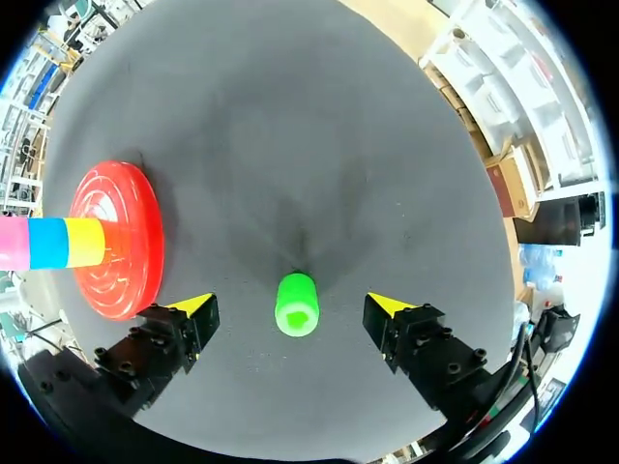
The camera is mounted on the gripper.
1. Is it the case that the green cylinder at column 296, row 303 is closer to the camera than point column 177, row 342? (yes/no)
No
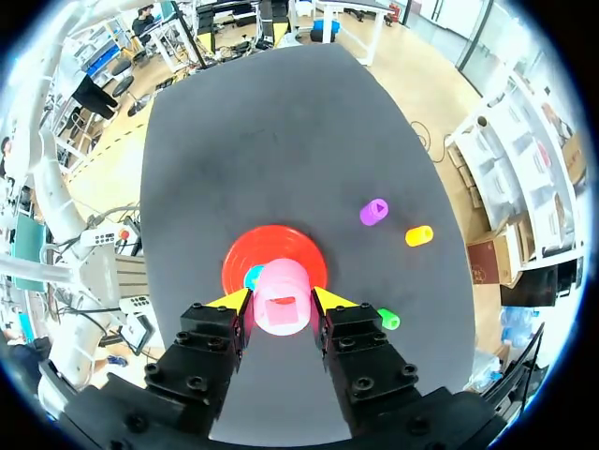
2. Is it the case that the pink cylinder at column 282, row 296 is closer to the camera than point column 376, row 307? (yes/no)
Yes
